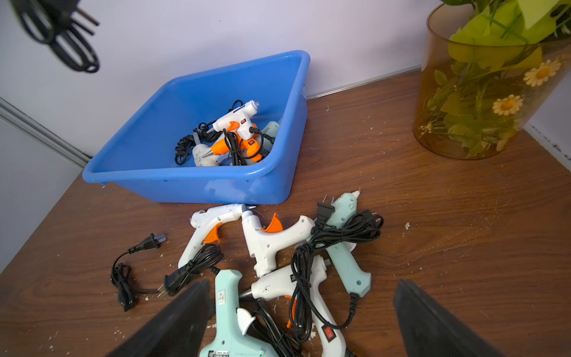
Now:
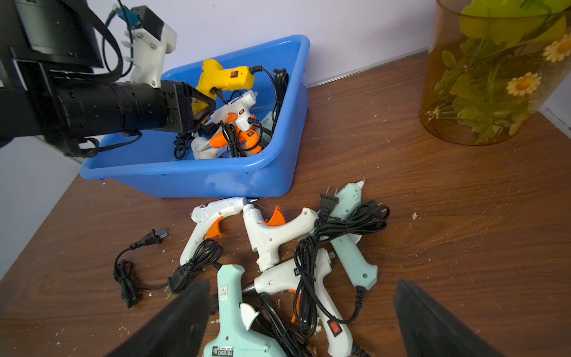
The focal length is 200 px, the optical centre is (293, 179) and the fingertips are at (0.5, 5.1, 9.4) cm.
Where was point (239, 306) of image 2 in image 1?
[236, 311]
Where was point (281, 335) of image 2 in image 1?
[276, 340]
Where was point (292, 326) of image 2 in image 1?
[287, 331]
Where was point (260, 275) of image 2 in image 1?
[257, 280]
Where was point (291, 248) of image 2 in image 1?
[287, 255]
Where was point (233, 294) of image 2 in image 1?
[230, 299]
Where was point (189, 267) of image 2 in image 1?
[188, 267]
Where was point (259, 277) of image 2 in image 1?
[256, 282]
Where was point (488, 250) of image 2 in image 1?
[476, 260]
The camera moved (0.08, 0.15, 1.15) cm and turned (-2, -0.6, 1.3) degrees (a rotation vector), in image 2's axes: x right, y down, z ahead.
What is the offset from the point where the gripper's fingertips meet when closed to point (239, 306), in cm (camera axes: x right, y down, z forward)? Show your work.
Match in image 1: (236, 311)
Lens distortion: small
Corrected for the turn = (236, 311) rotated by (2, 0.6, -1.3) degrees = (242, 302)
Shift in y = 302 - 306 = -4 px, too small to triangulate
Depth ~ 25.2 cm
Right of the camera ~ -6.9 cm
Down from the camera ~ 15.0 cm
From the fingertips = (right, down, depth) - fingertips = (-6.9, 15.0, 25.2) - (0.5, 5.1, 9.4) = (-7.4, 9.9, 15.8) cm
Would the fingertips close on that exact spot? no
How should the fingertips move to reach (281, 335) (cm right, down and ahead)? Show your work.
Match in image 1: (276, 340)
Lens distortion: small
Corrected for the turn = (276, 340) rotated by (2, 0.6, -1.3) degrees = (282, 329)
Shift in y = 329 - 335 = -6 px, too small to triangulate
Depth ~ 23.3 cm
Right of the camera ~ -1.5 cm
Down from the camera ~ 16.9 cm
From the fingertips = (right, down, depth) - fingertips = (-1.5, 16.9, 23.3) - (0.5, 5.1, 9.4) = (-2.0, 11.8, 13.9) cm
Would the fingertips close on that exact spot? no
